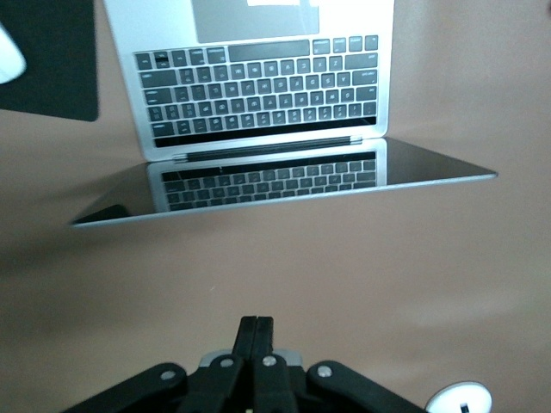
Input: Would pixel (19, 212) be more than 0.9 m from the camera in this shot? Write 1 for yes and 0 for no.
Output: 0
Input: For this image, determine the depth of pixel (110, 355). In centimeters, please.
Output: 51.7 cm.
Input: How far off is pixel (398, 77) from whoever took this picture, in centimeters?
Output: 40.5 cm.
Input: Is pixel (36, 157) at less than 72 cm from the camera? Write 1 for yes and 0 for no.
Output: 1
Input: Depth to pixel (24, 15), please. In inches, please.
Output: 13.1 in.
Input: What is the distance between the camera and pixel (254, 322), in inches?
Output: 6.0 in.
